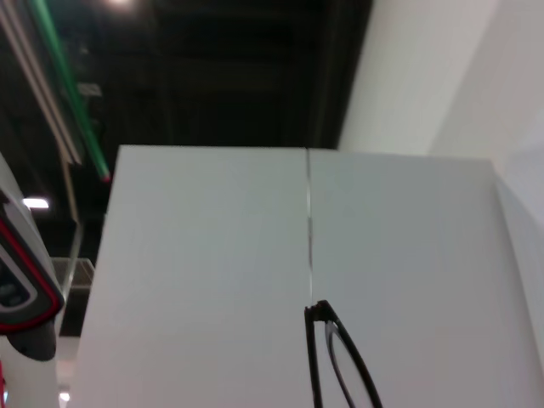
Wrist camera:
Depth reading at the surface at (274, 274)? A rough figure will do.
873 mm
How far off is the surface at (161, 82) from whoever took this picture? A rough figure will do.
3719 mm
What's the distance from my viewpoint to the surface at (224, 121)? A rough figure will do.
4040 mm
Tell me how far into the scene the surface at (72, 259) sits, measured from the camera. A rough figure will do.
4818 mm
Report the depth value at the surface at (456, 256). A rough figure will do.
898 mm
